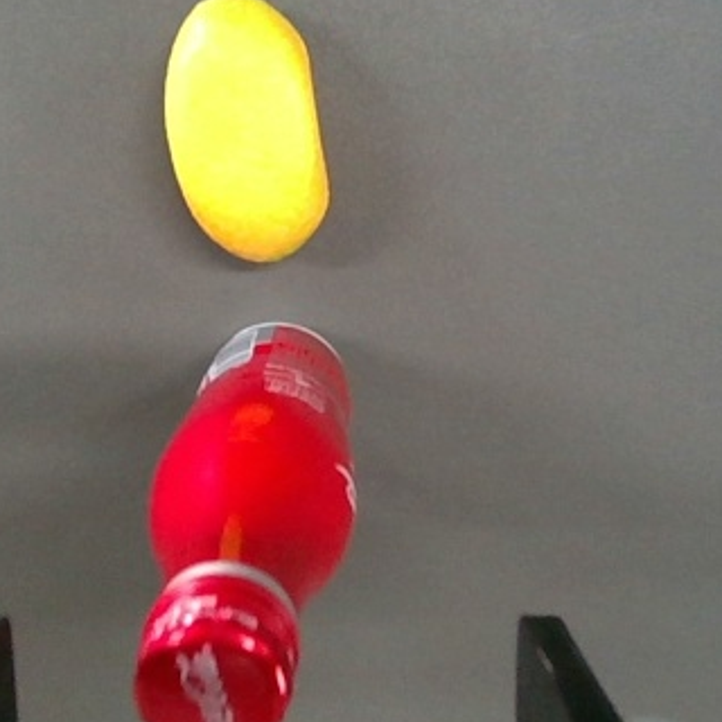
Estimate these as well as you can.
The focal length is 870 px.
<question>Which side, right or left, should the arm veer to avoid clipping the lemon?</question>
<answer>right</answer>
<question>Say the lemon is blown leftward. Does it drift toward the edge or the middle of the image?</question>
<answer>the edge</answer>
